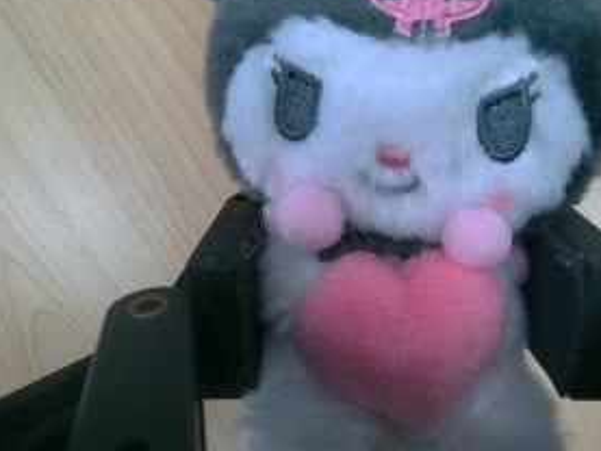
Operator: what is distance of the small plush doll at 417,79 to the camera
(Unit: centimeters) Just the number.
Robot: 6.8
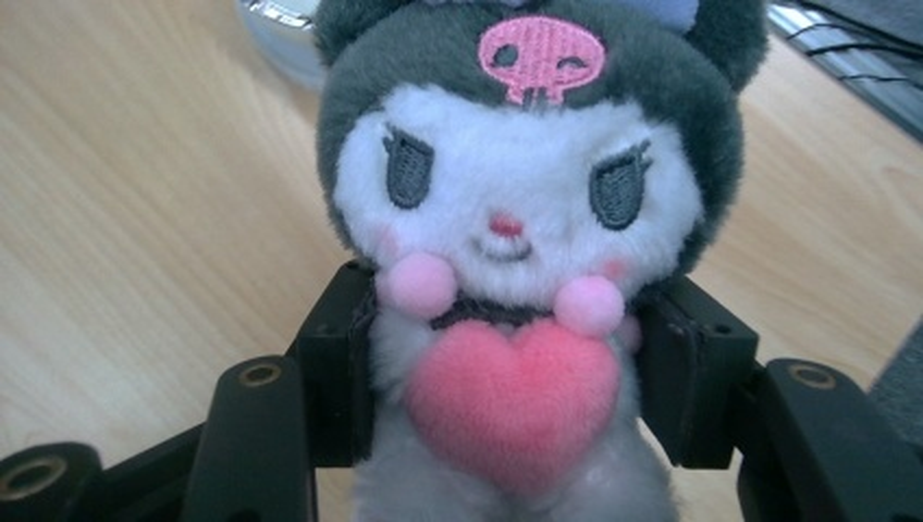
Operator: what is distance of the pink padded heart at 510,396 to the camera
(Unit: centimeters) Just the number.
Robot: 6.8
